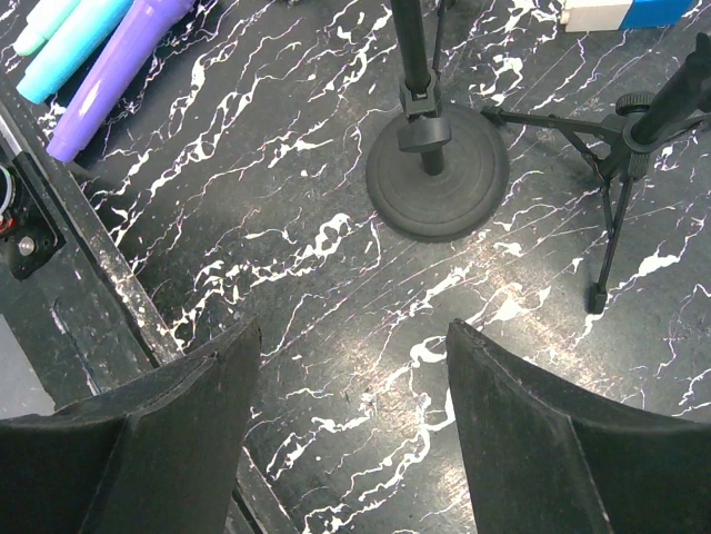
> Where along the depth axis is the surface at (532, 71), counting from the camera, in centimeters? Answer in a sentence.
The surface at (532, 71) appears at a camera distance of 35.1cm.
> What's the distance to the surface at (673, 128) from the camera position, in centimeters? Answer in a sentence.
Along the camera's viewing axis, the surface at (673, 128) is 22.6cm out.
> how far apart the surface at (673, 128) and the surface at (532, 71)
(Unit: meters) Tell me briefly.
Straight-line distance, the surface at (673, 128) to the surface at (532, 71): 0.155m.
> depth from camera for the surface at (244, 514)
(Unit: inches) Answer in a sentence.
The surface at (244, 514) is at a depth of 15.2in.
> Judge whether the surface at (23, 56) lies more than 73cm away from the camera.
Nope
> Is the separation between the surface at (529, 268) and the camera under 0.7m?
Yep
